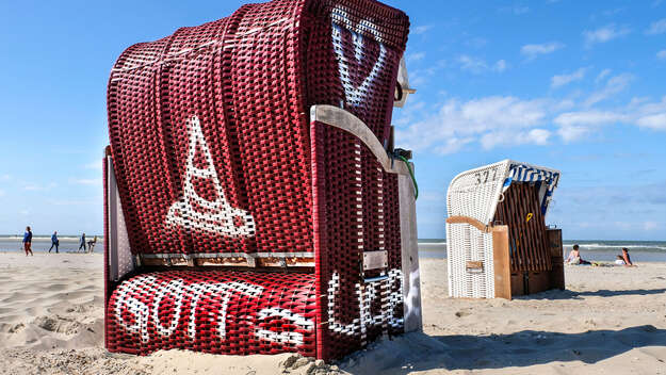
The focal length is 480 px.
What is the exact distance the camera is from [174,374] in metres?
3.34

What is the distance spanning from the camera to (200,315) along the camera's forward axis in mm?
3590

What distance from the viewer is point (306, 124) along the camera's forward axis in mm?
3189

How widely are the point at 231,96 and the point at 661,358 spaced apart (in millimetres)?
3744

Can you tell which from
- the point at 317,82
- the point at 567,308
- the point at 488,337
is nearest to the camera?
the point at 317,82

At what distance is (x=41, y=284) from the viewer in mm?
7426

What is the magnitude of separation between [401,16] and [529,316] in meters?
4.12

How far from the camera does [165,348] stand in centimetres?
380

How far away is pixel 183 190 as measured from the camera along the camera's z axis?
4.00 metres

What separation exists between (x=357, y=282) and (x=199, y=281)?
1.31m

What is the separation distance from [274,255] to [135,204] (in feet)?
5.40

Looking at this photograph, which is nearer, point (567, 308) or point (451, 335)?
point (451, 335)

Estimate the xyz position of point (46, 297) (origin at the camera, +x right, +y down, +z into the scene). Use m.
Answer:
(-3.84, 1.48, 6.39)

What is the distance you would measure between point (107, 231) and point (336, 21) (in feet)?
9.14

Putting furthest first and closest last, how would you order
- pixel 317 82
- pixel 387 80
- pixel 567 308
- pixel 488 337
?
pixel 567 308 → pixel 488 337 → pixel 387 80 → pixel 317 82

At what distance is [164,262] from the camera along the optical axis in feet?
14.2

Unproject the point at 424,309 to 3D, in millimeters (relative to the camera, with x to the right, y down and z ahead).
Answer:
(1359, 1810, 7074)

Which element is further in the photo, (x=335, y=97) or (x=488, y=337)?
(x=488, y=337)

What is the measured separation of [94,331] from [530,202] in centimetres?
702

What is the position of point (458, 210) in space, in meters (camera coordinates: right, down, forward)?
(2.11, 0.39, 8.02)

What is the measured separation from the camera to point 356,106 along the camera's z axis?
3561 mm

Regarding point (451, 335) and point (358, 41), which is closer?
point (358, 41)

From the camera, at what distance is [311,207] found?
330 centimetres
